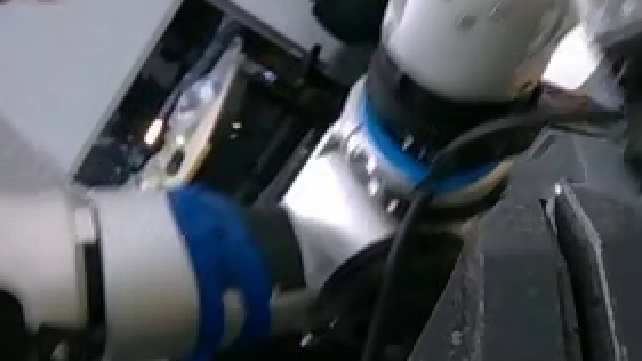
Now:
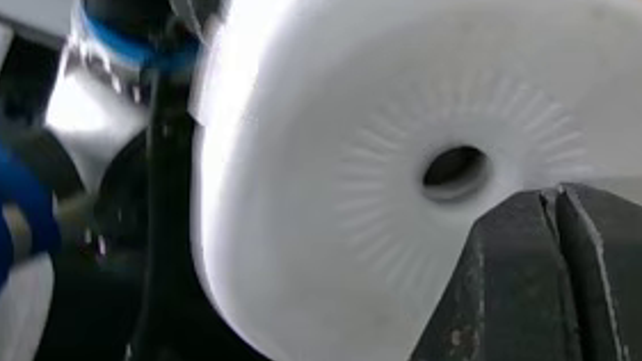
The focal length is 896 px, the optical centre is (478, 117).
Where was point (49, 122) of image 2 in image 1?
[286, 201]
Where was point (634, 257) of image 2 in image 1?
on the gripper
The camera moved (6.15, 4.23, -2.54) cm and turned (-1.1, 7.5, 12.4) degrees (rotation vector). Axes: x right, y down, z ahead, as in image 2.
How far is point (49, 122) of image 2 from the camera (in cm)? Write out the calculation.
Same point in image 1: (286, 201)
Lens distortion: small
Corrected for the turn = (286, 201) rotated by (1.1, -7.5, -12.4) degrees = (182, 240)
Parallax in x = 182 - 49 = 133 px
Pixels from centre = 182 - 478 = -296 px
Depth = (focal length * move right - pixels from centre * move ahead) / parallax = (896 * 6.15 - (-296) * (-2.54)) / 133 = (5510.4 - 751.84) / 133 = 4758.56 / 133 = 35.8 cm
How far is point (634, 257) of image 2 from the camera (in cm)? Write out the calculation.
Same point in image 1: it moves with the camera, so can't triangulate
Depth by eye ~ 7.5 cm
